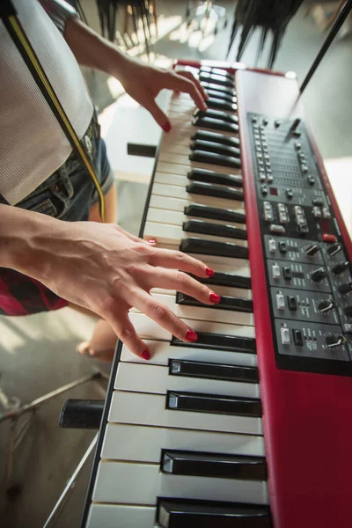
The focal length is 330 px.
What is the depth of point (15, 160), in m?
0.312
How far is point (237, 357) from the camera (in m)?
0.326
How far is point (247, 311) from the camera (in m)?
0.354
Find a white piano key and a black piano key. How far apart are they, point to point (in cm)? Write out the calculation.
White piano key: at (169, 486), depth ~ 26.4 cm
Black piano key: at (213, 465), depth ~ 27.3 cm
Gap across the image ~ 3.8 cm
Depth gap = 27.3 - 26.4 = 0.9 cm
Straight-line distance = sqrt(gap across the image**2 + depth gap**2) = sqrt(3.8**2 + 0.9**2) = 3.9 cm
